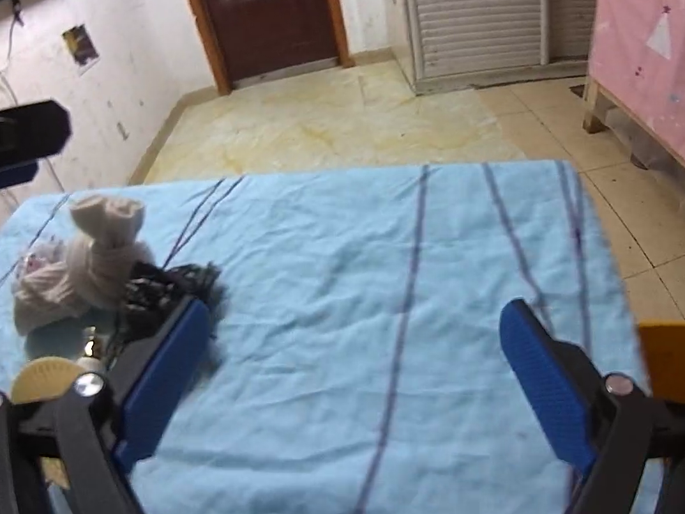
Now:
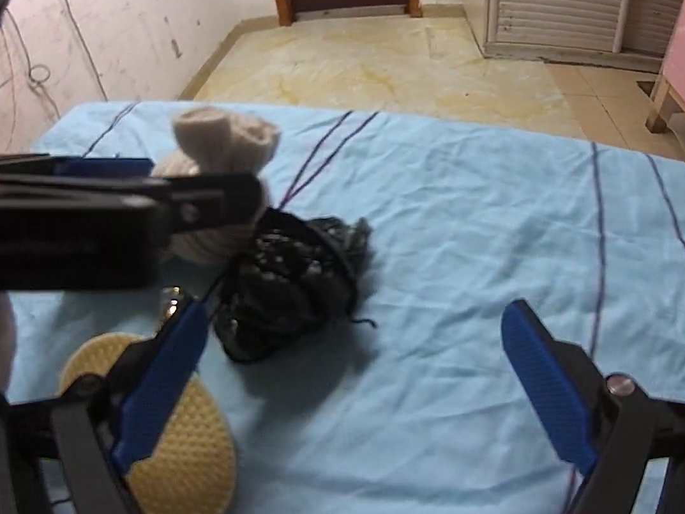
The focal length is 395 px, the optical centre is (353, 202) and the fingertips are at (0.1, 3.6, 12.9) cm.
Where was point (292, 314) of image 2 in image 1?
[152, 332]
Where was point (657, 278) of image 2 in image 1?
[475, 273]
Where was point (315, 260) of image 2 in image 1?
[167, 294]
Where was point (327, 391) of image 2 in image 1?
[187, 390]
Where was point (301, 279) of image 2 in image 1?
[158, 308]
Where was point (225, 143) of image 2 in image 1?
[102, 221]
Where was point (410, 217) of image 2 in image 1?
[256, 257]
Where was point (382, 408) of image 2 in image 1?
[224, 400]
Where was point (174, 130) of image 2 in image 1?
[72, 216]
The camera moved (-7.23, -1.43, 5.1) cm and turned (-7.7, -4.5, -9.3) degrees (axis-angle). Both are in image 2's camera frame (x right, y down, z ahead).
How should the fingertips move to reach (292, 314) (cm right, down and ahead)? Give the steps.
Match in image 1: (152, 332)
Lens distortion: too large to triangulate
Estimated depth ≈ 13.6 cm
Right of the camera ≈ -2.2 cm
Down from the camera ≈ 4.0 cm
From the fingertips = (right, down, depth) - fingertips = (-2.2, 4.0, 13.6) - (0.1, 3.6, 12.9) = (-2.3, 0.4, 0.7) cm
Would the fingertips close on that exact spot? maybe
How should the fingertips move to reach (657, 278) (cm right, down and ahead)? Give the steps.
Match in image 1: (475, 273)
Lens distortion: too large to triangulate
Estimated depth ≈ 14.6 cm
Right of the camera ≈ 14.7 cm
Down from the camera ≈ 3.7 cm
From the fingertips = (right, down, depth) - fingertips = (14.7, 3.7, 14.6) - (0.1, 3.6, 12.9) = (14.6, 0.1, 1.7) cm
Would the fingertips close on that exact spot? no
